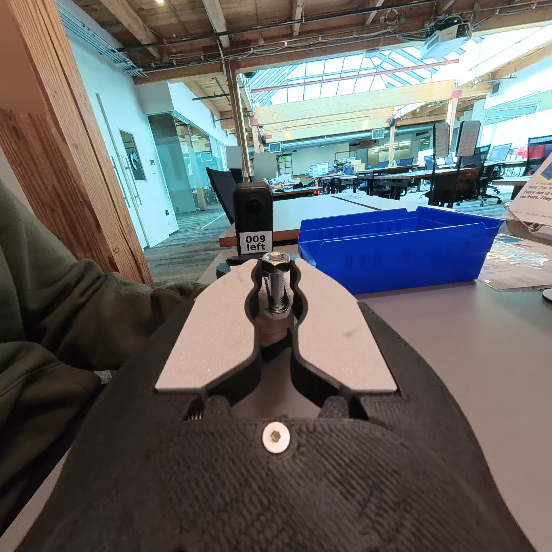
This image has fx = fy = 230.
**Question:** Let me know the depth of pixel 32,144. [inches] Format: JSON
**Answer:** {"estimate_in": 23.8}

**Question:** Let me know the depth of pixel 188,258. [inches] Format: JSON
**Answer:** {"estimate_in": 135.1}

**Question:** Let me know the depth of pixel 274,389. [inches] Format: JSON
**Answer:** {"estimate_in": 9.3}

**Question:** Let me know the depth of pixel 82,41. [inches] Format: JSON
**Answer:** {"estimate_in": 125.8}

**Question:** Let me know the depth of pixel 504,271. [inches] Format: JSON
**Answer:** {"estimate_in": 16.3}

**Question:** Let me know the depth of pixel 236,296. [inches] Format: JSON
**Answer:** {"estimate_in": 3.8}

